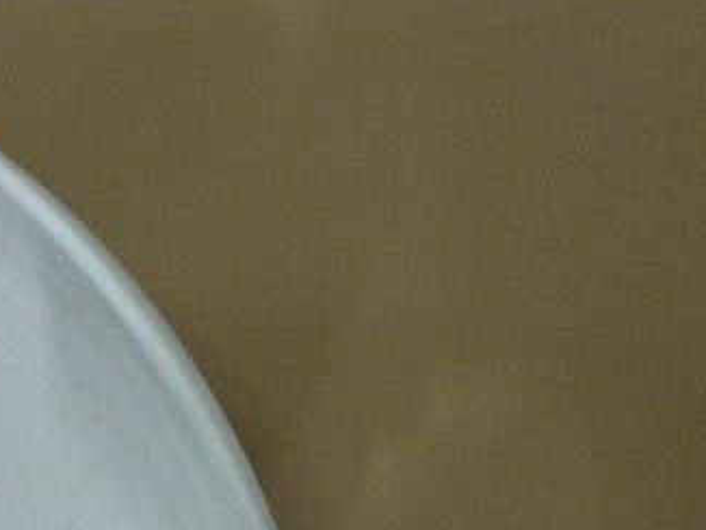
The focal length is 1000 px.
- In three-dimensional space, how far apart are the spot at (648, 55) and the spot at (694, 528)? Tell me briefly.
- About 10.1 cm, straight-line.
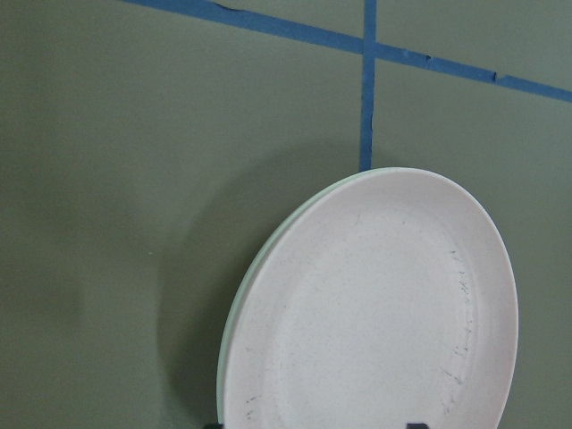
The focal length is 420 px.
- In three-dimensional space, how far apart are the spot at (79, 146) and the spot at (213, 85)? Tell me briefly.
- About 7.3 cm, straight-line.
